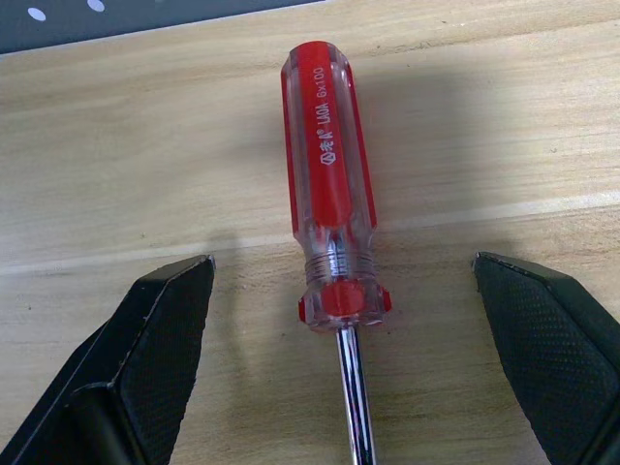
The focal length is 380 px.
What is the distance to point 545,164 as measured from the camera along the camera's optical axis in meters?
0.122

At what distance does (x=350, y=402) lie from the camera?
0.090 metres

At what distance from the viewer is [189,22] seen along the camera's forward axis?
0.541 feet

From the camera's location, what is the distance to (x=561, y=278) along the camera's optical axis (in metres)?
0.074

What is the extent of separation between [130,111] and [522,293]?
6.13 inches

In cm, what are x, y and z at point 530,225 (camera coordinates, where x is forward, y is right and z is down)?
(11.5, 6.8, -0.3)

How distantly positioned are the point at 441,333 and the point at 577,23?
129 millimetres

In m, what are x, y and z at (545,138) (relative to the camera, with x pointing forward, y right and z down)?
(0.125, 0.079, -0.033)

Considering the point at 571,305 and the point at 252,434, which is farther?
the point at 252,434

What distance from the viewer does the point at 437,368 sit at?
10.3cm

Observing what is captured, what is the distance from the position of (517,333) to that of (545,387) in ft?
0.040

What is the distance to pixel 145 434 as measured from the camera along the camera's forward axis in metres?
0.064

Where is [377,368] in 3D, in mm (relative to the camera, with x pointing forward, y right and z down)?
(105, 19, 37)

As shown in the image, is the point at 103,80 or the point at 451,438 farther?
the point at 103,80

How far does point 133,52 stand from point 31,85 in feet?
0.159

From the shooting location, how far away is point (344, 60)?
12.2 centimetres

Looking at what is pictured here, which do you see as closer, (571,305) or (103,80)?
(571,305)

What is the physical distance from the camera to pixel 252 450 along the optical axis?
4.04 inches

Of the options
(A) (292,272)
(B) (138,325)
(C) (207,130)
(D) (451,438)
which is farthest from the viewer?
(C) (207,130)

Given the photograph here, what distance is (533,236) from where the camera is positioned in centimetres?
11.4

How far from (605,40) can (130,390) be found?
183 mm

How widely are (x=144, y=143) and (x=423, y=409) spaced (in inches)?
5.31

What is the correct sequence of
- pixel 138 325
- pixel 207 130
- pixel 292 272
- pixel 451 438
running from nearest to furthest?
pixel 138 325 < pixel 451 438 < pixel 292 272 < pixel 207 130
